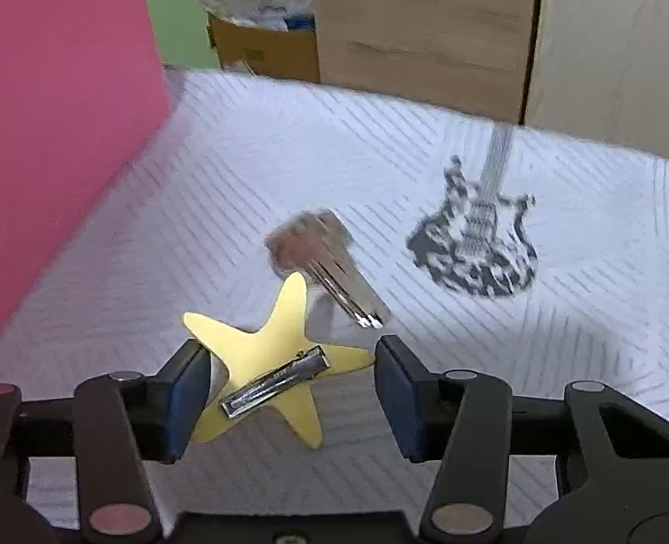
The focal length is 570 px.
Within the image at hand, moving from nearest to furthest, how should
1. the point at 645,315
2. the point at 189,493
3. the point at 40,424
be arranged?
the point at 40,424
the point at 189,493
the point at 645,315

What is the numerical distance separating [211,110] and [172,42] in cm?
152.6

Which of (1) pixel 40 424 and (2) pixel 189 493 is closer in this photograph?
(1) pixel 40 424

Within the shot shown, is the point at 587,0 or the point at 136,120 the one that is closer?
the point at 136,120

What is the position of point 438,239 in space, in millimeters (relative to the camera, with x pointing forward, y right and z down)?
(215, 39, -12)

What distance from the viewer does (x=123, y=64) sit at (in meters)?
0.231

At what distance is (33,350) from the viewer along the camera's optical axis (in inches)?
7.33

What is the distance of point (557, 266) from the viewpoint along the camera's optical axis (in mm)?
204

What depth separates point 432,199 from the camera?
0.227 metres

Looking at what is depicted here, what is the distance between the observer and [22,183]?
0.193 meters

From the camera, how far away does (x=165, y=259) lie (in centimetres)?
21.2

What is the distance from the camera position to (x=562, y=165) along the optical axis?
23.7 cm

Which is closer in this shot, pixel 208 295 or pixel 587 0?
pixel 208 295

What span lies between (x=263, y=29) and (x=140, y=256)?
1219 millimetres

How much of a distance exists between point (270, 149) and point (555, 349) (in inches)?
5.74

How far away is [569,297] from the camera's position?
0.638ft

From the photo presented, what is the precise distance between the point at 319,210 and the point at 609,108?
0.909m

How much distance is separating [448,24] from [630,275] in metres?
0.916

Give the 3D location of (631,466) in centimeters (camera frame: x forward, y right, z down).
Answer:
(6.6, 3.9, 2.6)

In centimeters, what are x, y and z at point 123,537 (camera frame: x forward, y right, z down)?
(5.4, -2.2, 2.9)

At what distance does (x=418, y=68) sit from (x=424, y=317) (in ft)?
3.254

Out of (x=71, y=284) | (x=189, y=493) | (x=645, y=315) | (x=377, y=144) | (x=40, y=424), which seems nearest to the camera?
(x=40, y=424)

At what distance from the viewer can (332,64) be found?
1.171 metres
